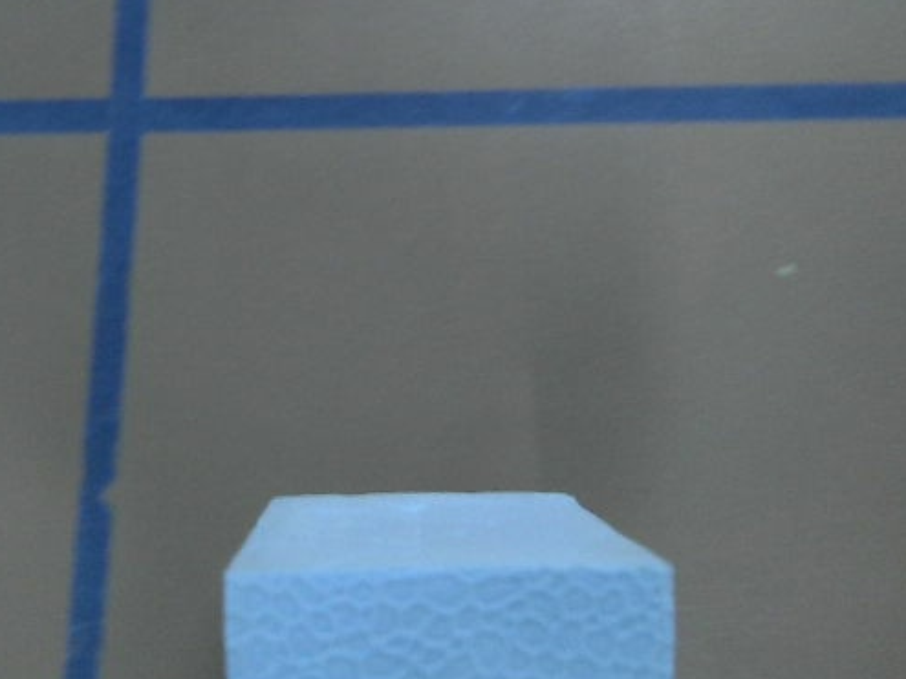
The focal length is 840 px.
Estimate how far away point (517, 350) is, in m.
0.245
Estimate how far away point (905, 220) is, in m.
0.243
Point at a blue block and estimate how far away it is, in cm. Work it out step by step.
Location: (368, 593)
Opposite edges: (226, 594), (672, 594)
Size in pixels = 672 - 226 = 446 px
Physical size ~ 6.2 cm
Distance from the camera = focal length * physical size / size in pixels = 840 * 6.2 / 446 = 11.7 cm
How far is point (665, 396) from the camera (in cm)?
24.2
